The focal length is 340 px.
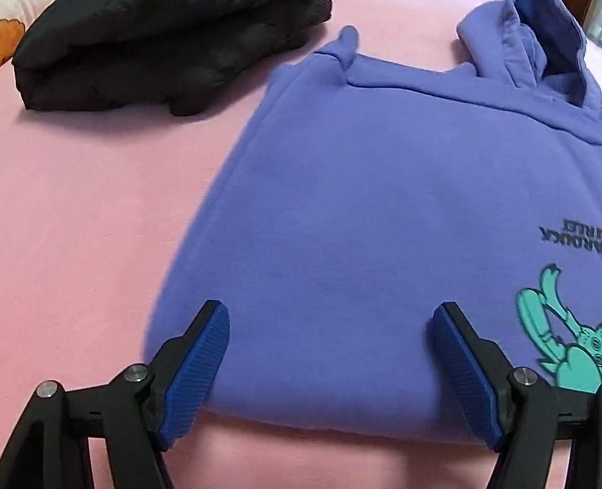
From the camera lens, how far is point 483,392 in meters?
0.07

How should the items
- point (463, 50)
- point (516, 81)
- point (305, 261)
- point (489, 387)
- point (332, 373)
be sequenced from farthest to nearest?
1. point (463, 50)
2. point (516, 81)
3. point (305, 261)
4. point (332, 373)
5. point (489, 387)

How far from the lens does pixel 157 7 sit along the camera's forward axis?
166 mm

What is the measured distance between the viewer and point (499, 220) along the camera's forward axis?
0.441 feet

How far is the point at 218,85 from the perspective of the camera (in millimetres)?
227

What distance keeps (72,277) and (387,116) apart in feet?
0.65

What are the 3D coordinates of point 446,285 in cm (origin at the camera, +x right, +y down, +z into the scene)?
(5.4, 1.6, 11.8)

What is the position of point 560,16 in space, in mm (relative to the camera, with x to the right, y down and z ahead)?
(316, -277, 245)

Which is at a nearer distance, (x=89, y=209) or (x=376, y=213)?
(x=376, y=213)

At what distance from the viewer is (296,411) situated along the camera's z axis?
0.10 meters

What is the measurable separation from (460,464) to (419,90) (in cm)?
21.9

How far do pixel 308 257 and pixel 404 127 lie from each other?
0.333 feet

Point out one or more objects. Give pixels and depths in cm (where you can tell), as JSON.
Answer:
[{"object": "purple hoodie", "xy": [382, 206], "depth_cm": 14.0}, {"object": "pink bed", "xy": [28, 233]}]

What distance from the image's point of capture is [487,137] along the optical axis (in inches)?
6.78

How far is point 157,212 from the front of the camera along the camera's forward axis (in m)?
0.18

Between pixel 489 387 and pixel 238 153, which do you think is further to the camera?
pixel 238 153

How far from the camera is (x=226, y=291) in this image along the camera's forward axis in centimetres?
11.6

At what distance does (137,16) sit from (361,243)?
20.6cm
